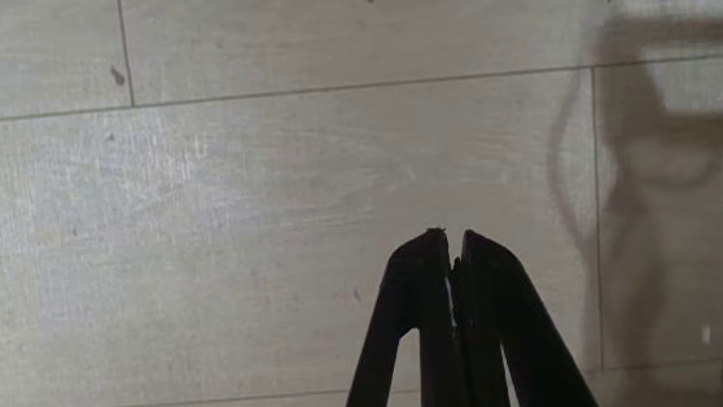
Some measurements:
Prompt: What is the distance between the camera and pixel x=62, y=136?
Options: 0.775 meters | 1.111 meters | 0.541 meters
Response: 0.541 meters

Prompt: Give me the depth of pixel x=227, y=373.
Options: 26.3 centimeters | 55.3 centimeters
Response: 55.3 centimeters

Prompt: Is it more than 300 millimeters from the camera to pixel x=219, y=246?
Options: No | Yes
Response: Yes

